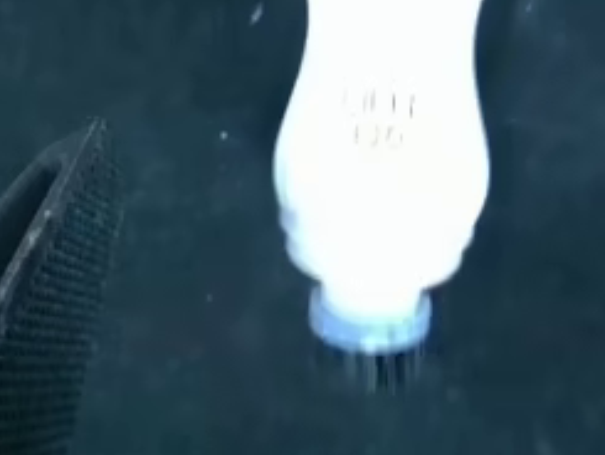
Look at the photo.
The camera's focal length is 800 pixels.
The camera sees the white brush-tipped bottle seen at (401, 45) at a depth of 13.8 cm.
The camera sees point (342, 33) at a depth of 13.8 cm.
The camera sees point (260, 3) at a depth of 16.5 cm.
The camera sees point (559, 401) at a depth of 20.5 cm.
